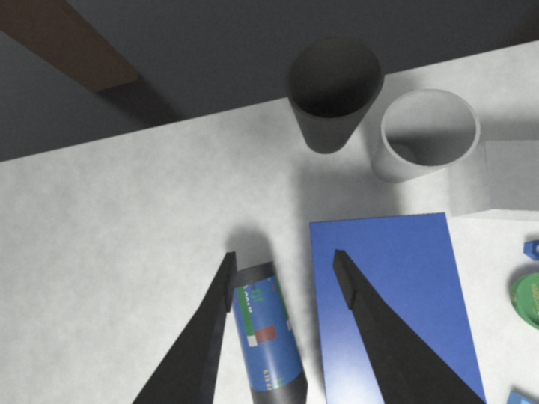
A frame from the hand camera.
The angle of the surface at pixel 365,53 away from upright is 8 deg.
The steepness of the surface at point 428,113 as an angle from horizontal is 82 deg.
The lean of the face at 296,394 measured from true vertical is 46 deg.
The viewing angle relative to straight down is 16 deg.
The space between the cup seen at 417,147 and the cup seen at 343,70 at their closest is 0.5 in.
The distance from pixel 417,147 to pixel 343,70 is 5.0 in.
